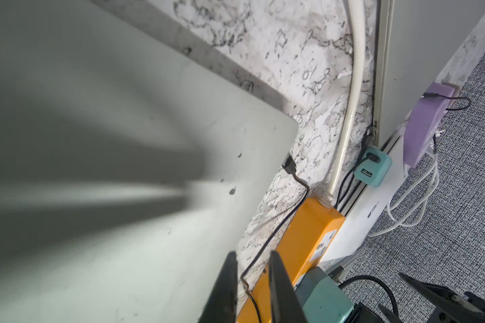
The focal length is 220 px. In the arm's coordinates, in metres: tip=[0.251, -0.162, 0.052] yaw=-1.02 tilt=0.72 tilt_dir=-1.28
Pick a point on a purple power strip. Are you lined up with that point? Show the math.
Purple power strip: pixel (430, 109)
Where the gripper would land if it went straight down: (212, 216)
Error right in the image ~ 0.347 m
Error up in the image ~ -0.067 m, ignoring height (the point only appears above the landing spot because of the viewpoint)
Image right, in the arm's axes = (cos(yaw), sin(yaw)) = (cos(-1.02), sin(-1.02)) = (0.523, -0.852)
Image up, in the arm's axes = (-sin(yaw), cos(yaw)) = (0.852, 0.523)
Move = error right * image right + error up * image up = 0.347 * (0.523, -0.852) + (-0.067) * (0.852, 0.523) = (0.124, -0.331) m
New position = tip + move = (0.251, -0.162) + (0.124, -0.331) = (0.375, -0.493) m
Distance to move = sqrt(0.124**2 + (-0.331)**2) = 0.353 m
Lined up (within 0.02 m)? 0.353 >= 0.02, so no
